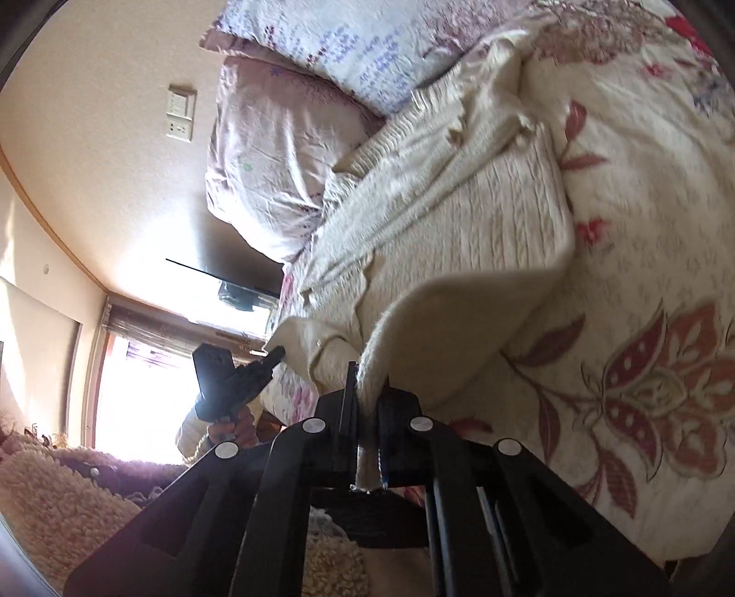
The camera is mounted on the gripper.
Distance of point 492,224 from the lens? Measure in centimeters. That's 16.8 centimeters.
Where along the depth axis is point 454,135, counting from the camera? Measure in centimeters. Approximately 19.0 centimeters.
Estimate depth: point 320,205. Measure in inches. 22.0 inches or so.
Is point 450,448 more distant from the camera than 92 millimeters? No.
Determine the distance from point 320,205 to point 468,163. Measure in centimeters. Just about 41.9 centimeters.
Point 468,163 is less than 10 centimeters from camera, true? No.
